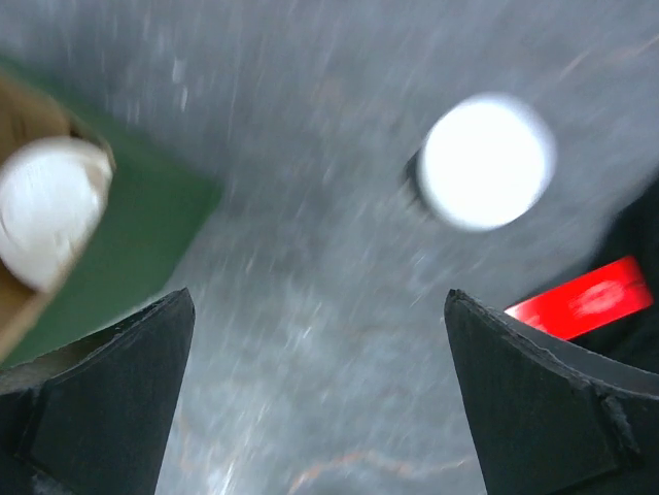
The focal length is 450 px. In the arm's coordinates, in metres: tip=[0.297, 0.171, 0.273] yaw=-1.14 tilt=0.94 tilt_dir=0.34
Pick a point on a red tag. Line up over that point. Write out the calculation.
Red tag: pixel (605, 294)
Where the gripper would land: (285, 282)
Gap right in the image ≈ 0.291 m
Gap up in the image ≈ -0.011 m
Image right, in the arm's axes = (cos(yaw), sin(yaw)) = (cos(-1.14), sin(-1.14)) = (0.418, -0.909)
Image up, in the arm's axes = (-sin(yaw), cos(yaw)) = (0.909, 0.418)
Move = gap right × image right + gap up × image up = 0.291 × (0.418, -0.909) + (-0.011) × (0.909, 0.418) = (0.112, -0.269) m
Goal = tip + move = (0.297, 0.171) + (0.112, -0.269) = (0.409, -0.098) m
Length of the move = √(0.112² + (-0.269)²) = 0.291 m
Lined up before the move (within 0.02 m)? 0.291 ≥ 0.02, so no
